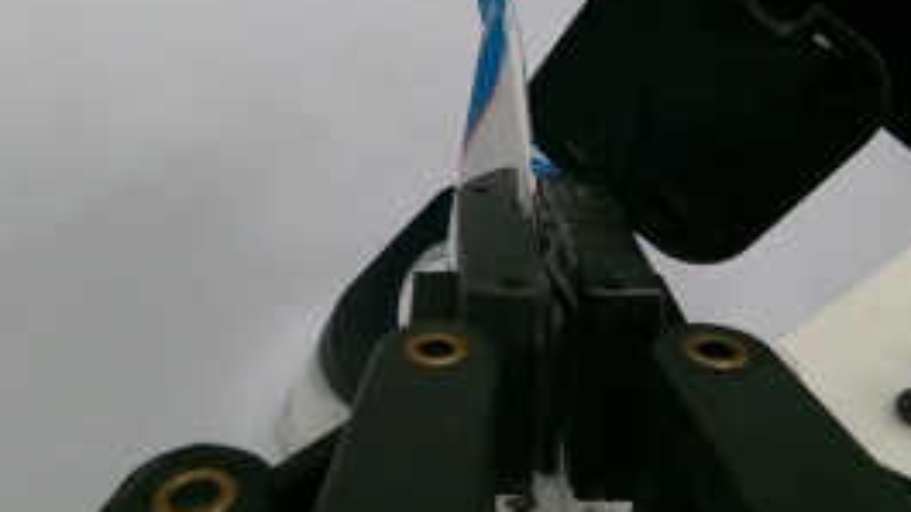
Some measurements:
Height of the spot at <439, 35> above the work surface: 0 centimetres.
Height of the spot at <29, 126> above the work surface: 0 centimetres.
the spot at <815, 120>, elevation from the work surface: 14 centimetres.
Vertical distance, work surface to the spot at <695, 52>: 14 centimetres.
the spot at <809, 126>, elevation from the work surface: 14 centimetres.
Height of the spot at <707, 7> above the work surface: 15 centimetres.
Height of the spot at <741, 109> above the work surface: 13 centimetres.
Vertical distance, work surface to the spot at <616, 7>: 13 centimetres.
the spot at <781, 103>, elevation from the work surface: 14 centimetres.
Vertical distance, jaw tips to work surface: 15 centimetres.
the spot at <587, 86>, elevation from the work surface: 11 centimetres.
